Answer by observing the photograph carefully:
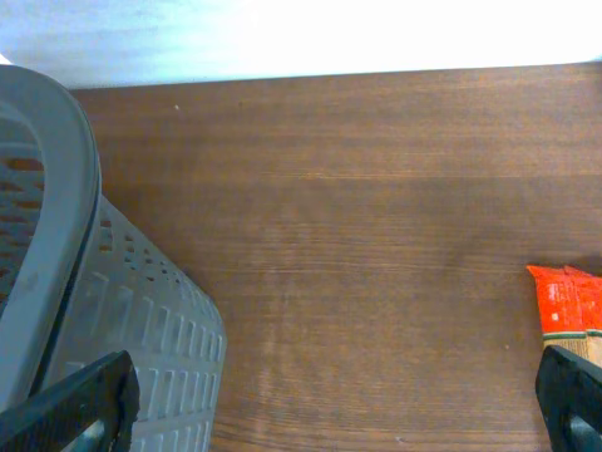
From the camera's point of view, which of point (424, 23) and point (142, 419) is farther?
point (424, 23)

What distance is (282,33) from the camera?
18.41 inches

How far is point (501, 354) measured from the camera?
1.155 feet

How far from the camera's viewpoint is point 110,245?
0.205 m

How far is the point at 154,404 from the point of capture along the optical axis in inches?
9.86

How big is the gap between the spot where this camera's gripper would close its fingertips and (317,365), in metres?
0.305

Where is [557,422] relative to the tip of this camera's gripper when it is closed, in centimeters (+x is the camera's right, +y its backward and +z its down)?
(4.6, 1.3, 0.8)

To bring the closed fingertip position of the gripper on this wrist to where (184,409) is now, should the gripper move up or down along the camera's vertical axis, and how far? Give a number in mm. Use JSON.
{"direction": "down", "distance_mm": 99}

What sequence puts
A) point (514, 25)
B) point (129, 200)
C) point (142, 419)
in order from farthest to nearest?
point (129, 200) → point (514, 25) → point (142, 419)

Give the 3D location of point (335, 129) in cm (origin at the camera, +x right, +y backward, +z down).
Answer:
(4.2, -48.0, -11.3)

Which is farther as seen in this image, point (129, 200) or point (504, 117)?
point (129, 200)

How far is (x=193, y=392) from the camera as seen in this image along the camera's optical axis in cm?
31.7

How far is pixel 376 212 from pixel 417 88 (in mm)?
170

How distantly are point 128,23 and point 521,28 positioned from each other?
0.439m

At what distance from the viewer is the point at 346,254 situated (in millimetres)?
420

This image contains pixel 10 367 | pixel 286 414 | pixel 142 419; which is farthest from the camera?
pixel 286 414

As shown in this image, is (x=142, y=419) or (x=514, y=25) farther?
(x=514, y=25)

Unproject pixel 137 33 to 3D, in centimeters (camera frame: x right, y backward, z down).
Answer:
(-19.1, -49.6, -22.6)

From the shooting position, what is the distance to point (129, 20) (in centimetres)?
48.0

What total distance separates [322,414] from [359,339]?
7.4 centimetres

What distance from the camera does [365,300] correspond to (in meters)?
0.397

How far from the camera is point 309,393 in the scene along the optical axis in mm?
376

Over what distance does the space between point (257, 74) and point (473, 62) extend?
0.269 meters

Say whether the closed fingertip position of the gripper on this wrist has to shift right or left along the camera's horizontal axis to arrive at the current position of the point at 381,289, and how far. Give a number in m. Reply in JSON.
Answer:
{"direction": "right", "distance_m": 0.072}

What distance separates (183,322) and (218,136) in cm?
28.5

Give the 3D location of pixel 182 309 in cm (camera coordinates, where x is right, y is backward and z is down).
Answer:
(-8.0, -28.6, 5.7)

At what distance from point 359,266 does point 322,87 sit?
23.7 cm
